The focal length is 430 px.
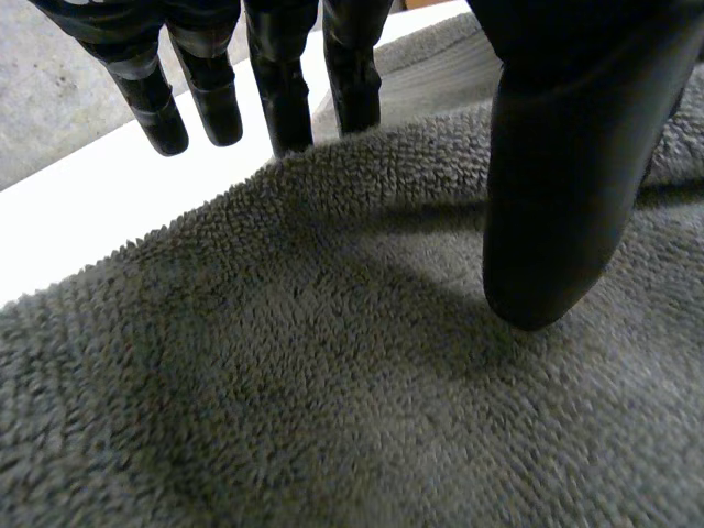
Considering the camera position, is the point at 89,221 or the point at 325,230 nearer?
the point at 325,230

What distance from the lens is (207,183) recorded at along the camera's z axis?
1.010 ft

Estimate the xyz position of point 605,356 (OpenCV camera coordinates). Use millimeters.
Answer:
(60, 21, 101)

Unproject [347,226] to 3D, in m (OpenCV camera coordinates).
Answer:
(-0.002, -0.013, 0.136)

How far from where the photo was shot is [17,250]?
0.316m

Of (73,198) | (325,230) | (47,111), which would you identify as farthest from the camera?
(47,111)

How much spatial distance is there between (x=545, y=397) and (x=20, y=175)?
610mm

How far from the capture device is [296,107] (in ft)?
0.465

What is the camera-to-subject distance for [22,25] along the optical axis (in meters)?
0.493

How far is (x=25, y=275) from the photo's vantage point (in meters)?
0.272

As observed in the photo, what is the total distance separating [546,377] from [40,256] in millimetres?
323

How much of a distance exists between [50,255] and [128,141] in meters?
0.275

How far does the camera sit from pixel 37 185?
46.7 centimetres

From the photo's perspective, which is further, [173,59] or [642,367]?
[173,59]

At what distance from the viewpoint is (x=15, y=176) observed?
1.639 feet

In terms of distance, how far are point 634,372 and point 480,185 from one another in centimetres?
6.6

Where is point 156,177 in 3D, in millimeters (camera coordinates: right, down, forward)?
(-164, -75, 359)

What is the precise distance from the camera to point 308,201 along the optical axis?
13.5cm

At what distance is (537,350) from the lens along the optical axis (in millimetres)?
103

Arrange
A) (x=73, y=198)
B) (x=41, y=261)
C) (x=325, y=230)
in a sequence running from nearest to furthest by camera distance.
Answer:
(x=325, y=230) < (x=41, y=261) < (x=73, y=198)

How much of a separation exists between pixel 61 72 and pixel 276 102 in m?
0.548

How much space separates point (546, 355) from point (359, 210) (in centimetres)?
6.7
